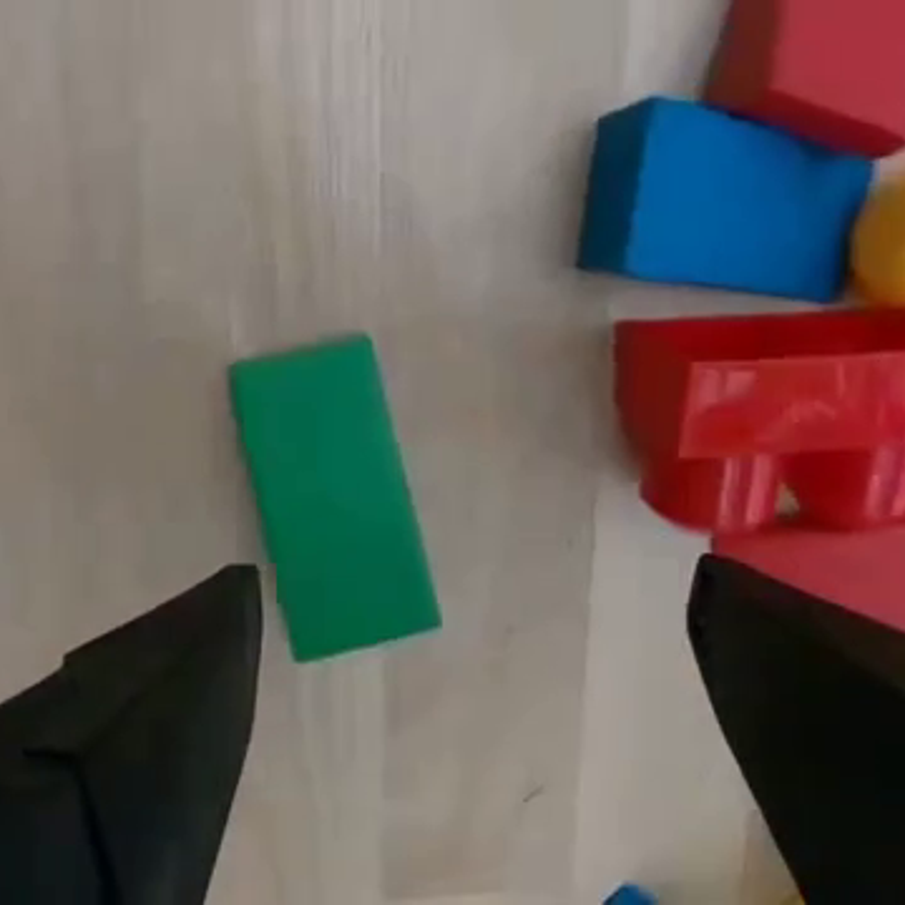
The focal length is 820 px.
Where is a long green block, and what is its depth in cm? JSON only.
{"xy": [330, 493], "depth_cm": 15.2}
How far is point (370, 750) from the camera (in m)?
0.191
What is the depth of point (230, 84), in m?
0.151
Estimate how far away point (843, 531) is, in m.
0.163
